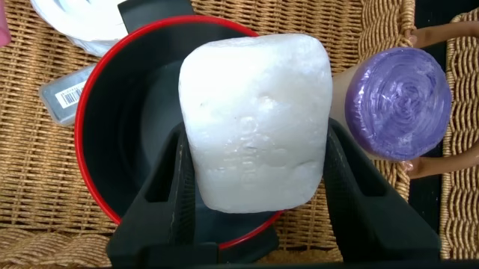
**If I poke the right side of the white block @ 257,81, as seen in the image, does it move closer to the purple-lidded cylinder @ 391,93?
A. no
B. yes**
A

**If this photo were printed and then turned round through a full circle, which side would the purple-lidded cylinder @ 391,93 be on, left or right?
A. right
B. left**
A

